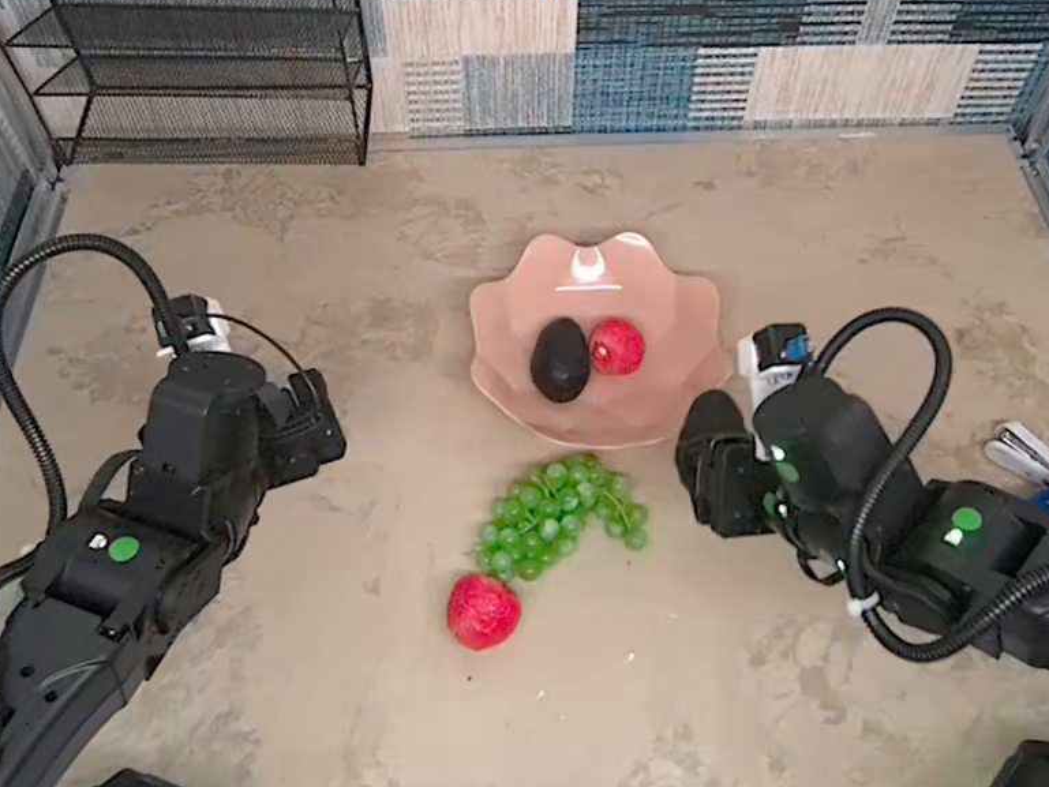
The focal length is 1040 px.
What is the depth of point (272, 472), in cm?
71.4
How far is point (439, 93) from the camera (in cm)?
122.4
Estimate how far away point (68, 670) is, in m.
0.498
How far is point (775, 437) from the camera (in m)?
0.610
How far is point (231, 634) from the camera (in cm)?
87.5
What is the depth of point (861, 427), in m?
0.599
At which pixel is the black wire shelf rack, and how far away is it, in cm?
(149, 22), 114.1 cm
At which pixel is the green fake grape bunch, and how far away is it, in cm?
(542, 516), 88.8 cm
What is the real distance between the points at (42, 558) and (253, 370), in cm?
15.0
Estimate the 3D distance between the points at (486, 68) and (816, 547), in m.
0.706
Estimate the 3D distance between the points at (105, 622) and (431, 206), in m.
0.706
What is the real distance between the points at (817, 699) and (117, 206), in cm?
87.9
